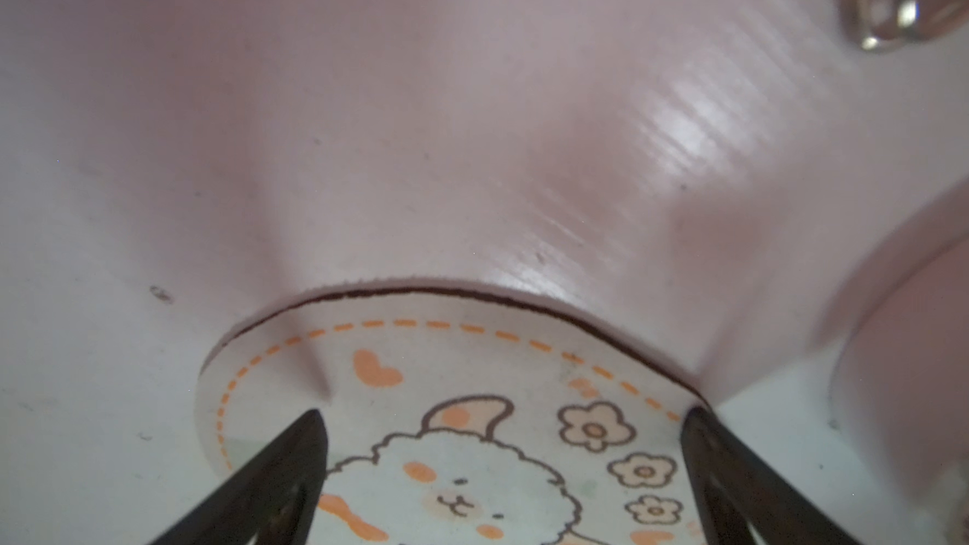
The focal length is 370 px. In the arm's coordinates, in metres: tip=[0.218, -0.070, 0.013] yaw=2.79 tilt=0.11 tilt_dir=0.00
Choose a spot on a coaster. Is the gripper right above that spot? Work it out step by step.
Coaster: at (505, 431)
Going straight down, the gripper lands at: (516, 414)
Gap right in the picture ≈ -0.003 m
Gap up in the picture ≈ -0.007 m
Picture right, in the arm's axes = (cos(yaw), sin(yaw)) = (cos(2.79), sin(2.79)) = (-0.939, 0.344)
Picture up, in the arm's axes = (-sin(yaw), cos(yaw)) = (-0.344, -0.939)
Move = gap right × picture right + gap up × picture up = -0.003 × (-0.939, 0.344) + (-0.007) × (-0.344, -0.939) = (0.005, 0.006) m
Goal = tip + move = (0.218, -0.070) + (0.005, 0.006) = (0.223, -0.064) m
Distance to move = √(0.005² + 0.006²) = 0.008 m
Lined up (within 0.02 m)? 0.008 < 0.02, so yes
